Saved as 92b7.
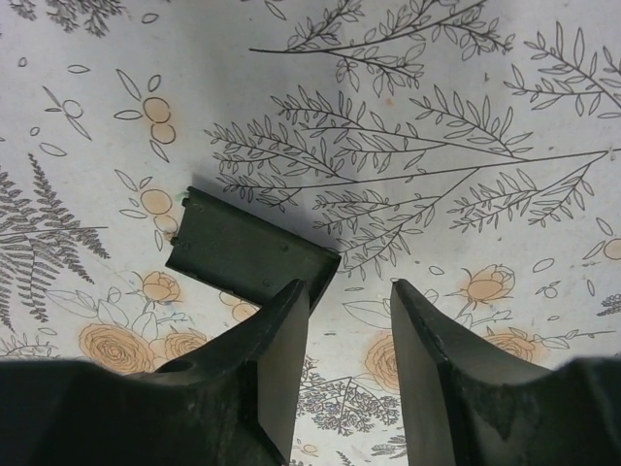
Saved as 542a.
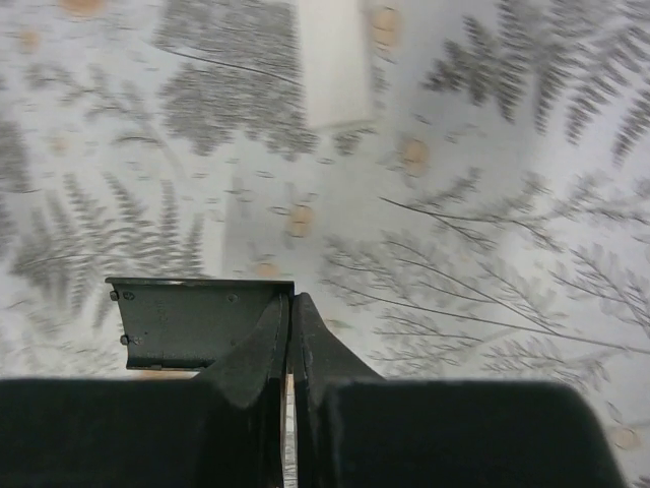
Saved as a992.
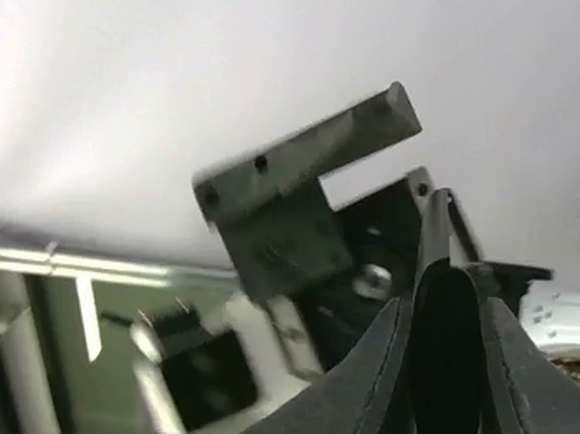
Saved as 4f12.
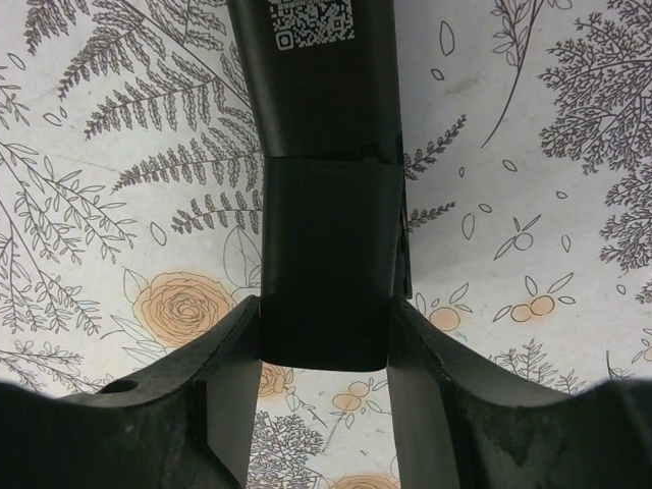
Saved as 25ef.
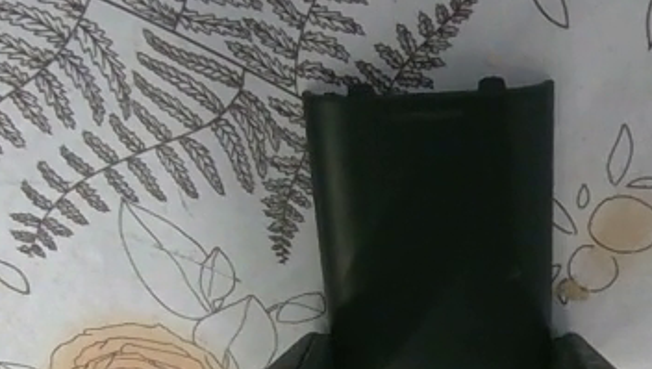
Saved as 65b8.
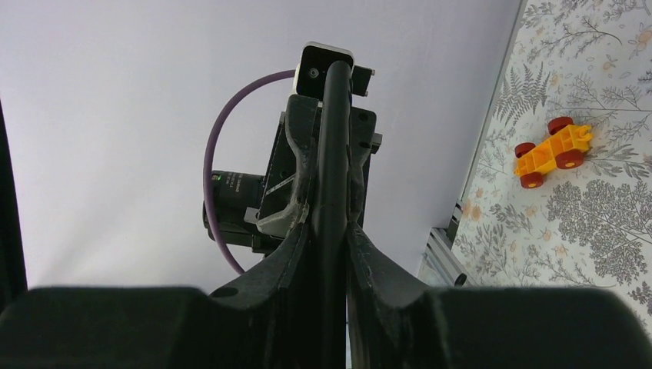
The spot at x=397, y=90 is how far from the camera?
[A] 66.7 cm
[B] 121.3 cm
A
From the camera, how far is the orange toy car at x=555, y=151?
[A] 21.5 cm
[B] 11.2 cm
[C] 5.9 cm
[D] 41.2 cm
D
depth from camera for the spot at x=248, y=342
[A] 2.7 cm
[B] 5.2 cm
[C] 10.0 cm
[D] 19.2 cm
B
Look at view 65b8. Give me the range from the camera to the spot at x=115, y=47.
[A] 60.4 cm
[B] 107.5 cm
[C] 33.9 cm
A
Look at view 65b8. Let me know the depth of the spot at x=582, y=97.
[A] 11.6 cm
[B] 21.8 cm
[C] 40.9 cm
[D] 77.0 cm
C
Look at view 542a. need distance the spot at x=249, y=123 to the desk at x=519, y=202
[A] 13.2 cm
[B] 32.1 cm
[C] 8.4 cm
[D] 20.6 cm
A
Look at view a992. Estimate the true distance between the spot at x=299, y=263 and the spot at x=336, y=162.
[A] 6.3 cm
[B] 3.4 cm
A
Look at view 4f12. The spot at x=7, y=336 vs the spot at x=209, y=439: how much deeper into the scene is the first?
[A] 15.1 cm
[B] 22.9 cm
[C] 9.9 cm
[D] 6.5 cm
C
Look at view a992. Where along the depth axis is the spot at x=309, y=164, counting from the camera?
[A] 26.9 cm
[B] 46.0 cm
A
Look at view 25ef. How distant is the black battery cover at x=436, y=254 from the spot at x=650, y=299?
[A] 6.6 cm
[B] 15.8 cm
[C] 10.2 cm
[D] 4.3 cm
D
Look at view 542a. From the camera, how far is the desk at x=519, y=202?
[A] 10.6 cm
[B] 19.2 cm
B
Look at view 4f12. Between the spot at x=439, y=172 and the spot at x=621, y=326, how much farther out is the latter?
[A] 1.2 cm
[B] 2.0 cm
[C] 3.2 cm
C
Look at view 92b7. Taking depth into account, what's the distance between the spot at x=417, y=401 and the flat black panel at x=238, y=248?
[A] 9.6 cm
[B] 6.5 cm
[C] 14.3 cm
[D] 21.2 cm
A
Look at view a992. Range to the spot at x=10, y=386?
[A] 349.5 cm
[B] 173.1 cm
A
